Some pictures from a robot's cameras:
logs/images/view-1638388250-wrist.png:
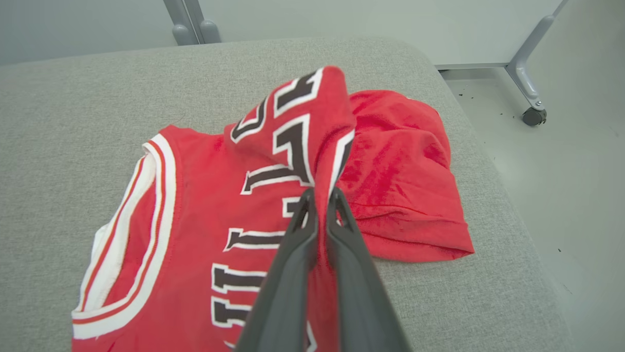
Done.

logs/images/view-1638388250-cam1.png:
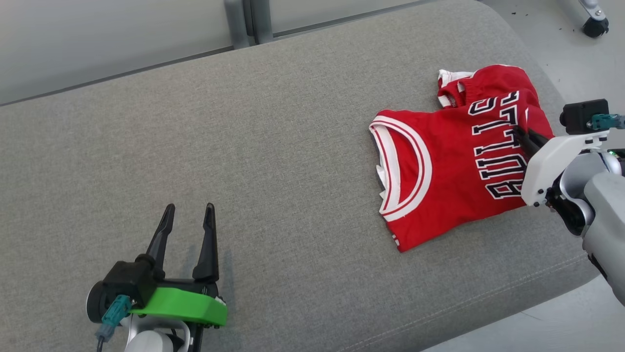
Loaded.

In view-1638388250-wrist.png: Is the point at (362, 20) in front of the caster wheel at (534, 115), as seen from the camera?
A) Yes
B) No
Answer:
A) Yes
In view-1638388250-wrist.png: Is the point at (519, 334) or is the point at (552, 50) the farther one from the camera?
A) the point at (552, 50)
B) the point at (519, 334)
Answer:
A) the point at (552, 50)
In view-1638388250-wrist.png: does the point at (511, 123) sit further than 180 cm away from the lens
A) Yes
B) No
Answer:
B) No
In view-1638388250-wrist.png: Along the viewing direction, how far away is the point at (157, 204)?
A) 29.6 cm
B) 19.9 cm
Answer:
B) 19.9 cm
